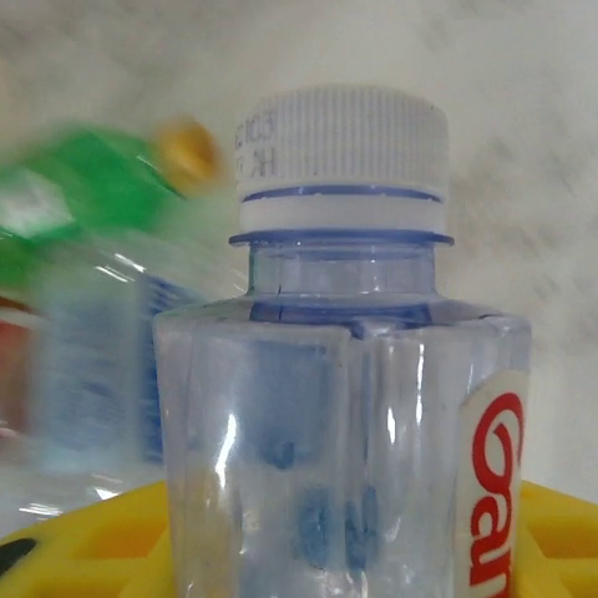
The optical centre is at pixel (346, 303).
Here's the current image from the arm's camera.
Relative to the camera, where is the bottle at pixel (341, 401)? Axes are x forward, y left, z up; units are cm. (5.9, 0.0, -1.2)
